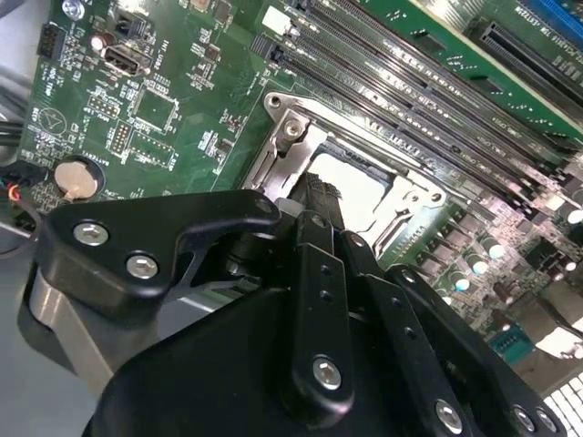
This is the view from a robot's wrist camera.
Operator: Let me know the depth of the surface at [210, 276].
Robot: 103 millimetres
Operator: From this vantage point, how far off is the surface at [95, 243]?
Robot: 68 millimetres
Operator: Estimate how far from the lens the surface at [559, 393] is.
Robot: 199 millimetres
